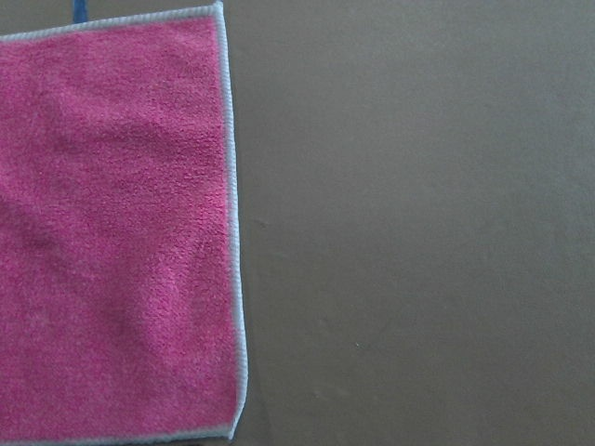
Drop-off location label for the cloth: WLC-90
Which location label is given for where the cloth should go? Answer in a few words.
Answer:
Location WLC-90
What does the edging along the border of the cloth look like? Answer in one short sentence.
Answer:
It is a pale, ridged band of close stitching.
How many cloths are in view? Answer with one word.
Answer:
One
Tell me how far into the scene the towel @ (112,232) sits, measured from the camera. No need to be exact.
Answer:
The towel @ (112,232) sits about 24 cm away.
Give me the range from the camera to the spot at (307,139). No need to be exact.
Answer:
It's about 24 cm away.
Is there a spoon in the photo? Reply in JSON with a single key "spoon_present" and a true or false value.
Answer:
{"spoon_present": false}
